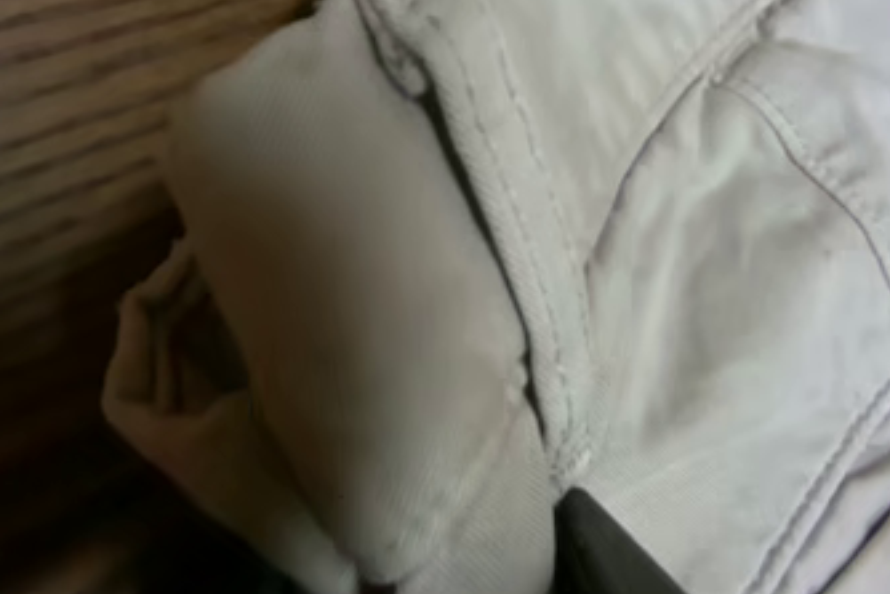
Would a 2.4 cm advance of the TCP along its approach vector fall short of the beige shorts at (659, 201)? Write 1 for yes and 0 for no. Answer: 1
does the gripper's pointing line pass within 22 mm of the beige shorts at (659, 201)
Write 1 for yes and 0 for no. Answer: 0
